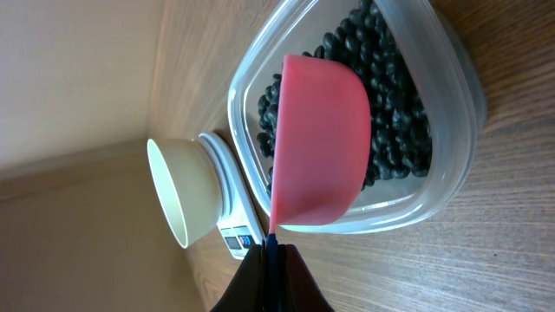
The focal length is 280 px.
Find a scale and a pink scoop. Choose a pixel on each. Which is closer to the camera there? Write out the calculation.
Scale: at (239, 228), depth ≈ 42.6 cm
Pink scoop: at (323, 135), depth ≈ 9.1 cm
Compare the depths: 9.1 < 42.6
Closer to the camera: pink scoop
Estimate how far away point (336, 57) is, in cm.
15.3
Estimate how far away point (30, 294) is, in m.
0.891
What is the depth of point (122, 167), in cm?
109.9
